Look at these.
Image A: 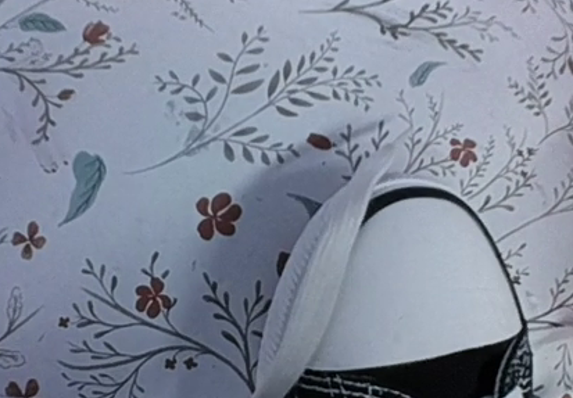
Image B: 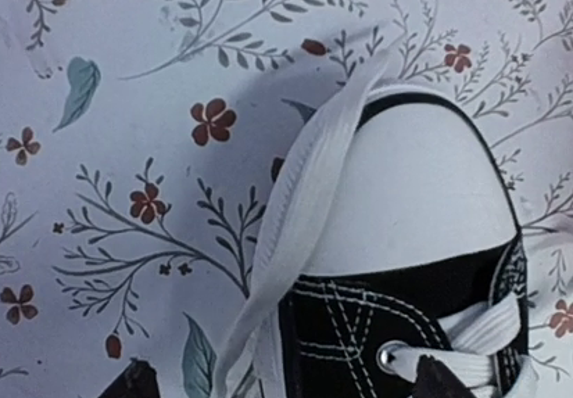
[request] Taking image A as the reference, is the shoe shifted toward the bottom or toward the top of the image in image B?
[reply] toward the top
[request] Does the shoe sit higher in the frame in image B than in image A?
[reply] yes
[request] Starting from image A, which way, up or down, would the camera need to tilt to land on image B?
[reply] down
